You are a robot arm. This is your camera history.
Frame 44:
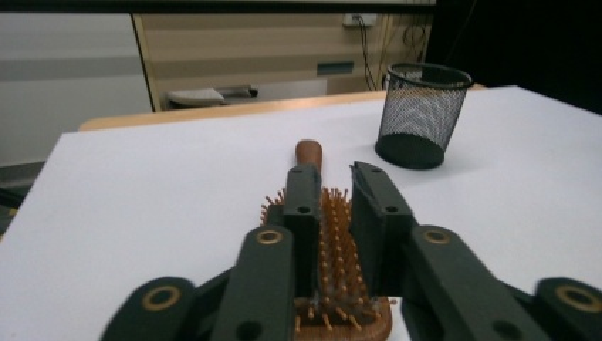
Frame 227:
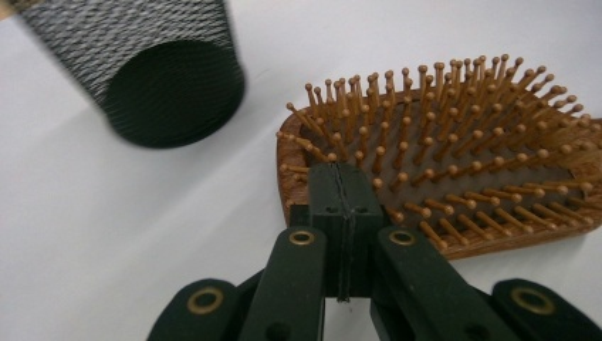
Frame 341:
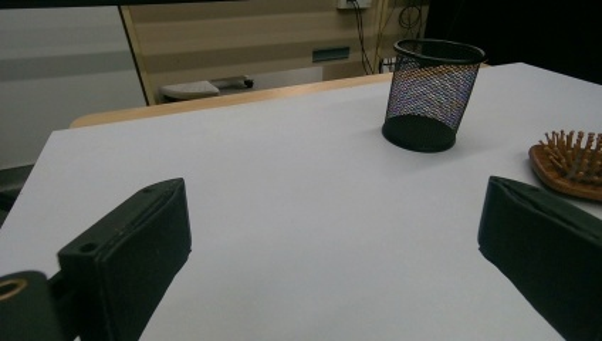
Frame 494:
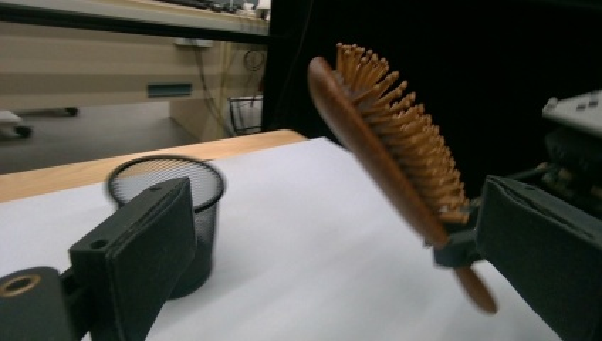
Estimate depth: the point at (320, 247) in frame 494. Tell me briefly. Close to 14.2 inches.
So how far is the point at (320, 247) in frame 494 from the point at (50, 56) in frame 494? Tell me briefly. Looks like 50.5 inches.
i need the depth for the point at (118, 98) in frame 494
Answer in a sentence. It's about 52.2 inches away.
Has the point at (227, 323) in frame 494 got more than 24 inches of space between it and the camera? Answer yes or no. No.
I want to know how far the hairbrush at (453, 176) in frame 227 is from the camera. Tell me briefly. Looks like 4.3 inches.
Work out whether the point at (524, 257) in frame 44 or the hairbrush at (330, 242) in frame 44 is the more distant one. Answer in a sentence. The point at (524, 257) in frame 44 is the farther one.
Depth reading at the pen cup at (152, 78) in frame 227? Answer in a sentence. It's roughly 5.3 inches from the lens.
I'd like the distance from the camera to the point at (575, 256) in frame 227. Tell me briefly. About 4.8 inches.
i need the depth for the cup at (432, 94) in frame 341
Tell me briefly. Looks like 11.8 inches.
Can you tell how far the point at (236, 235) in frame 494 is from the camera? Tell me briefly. 13.9 inches from the camera.
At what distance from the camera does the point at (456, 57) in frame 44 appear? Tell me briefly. 54.9 inches.
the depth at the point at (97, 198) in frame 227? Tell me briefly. 5.9 inches from the camera.
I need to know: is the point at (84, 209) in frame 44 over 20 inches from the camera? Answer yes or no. No.
